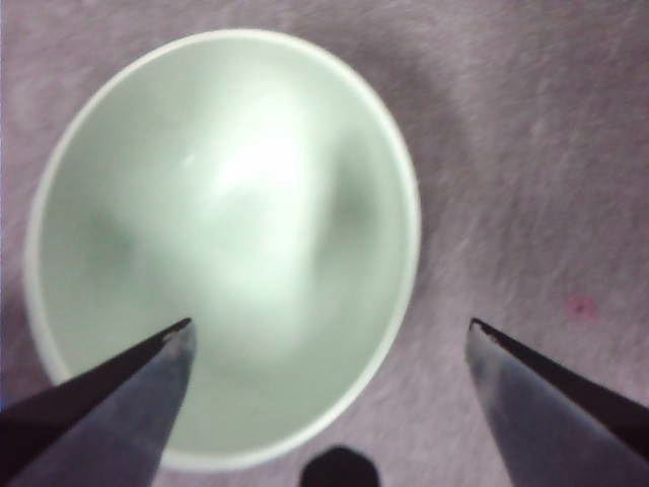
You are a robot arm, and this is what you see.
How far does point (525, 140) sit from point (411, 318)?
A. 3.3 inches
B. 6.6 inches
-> A
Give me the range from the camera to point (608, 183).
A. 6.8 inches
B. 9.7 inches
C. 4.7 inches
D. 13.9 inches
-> A
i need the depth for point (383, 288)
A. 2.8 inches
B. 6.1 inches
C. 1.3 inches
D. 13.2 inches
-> B
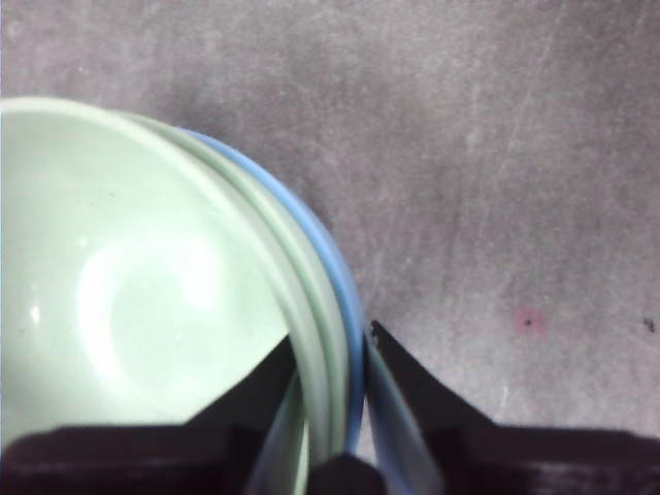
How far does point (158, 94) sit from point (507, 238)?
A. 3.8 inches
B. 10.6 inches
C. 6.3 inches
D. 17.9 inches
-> C
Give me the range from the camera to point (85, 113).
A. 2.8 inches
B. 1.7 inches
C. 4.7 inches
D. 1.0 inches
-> C
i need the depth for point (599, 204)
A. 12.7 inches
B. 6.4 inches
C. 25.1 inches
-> B
